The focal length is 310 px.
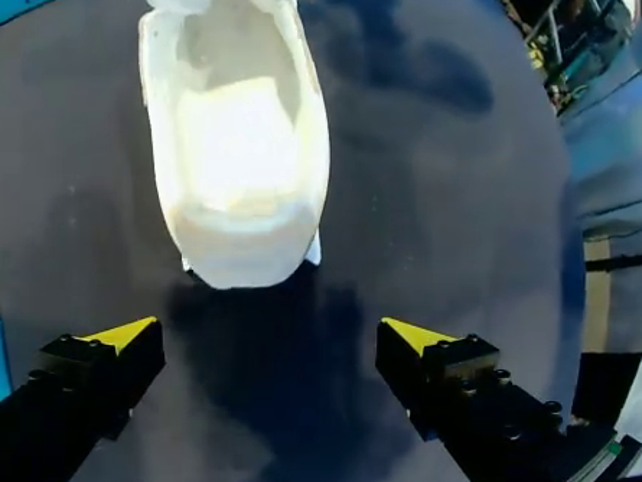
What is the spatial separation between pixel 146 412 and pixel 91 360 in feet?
0.578

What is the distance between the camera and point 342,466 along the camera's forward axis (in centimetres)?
20.6

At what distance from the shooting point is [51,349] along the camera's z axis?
55 mm

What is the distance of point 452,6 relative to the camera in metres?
0.285

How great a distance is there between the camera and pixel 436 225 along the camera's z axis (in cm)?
23.8

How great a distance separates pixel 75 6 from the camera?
191mm

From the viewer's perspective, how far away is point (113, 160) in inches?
7.58

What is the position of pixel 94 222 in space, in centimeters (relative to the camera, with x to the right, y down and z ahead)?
(-17.1, -1.0, 18.6)

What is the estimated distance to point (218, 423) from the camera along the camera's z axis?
19.1 cm

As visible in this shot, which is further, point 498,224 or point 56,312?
point 498,224

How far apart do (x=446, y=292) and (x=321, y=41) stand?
0.246 m

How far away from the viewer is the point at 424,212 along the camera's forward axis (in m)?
0.237

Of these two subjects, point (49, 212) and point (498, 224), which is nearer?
point (49, 212)

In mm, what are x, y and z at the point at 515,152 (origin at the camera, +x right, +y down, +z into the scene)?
(212, -85, 268)

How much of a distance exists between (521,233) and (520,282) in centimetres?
4.7

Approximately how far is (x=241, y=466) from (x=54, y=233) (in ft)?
0.800

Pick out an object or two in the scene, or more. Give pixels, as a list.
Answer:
- shoe (238, 143)
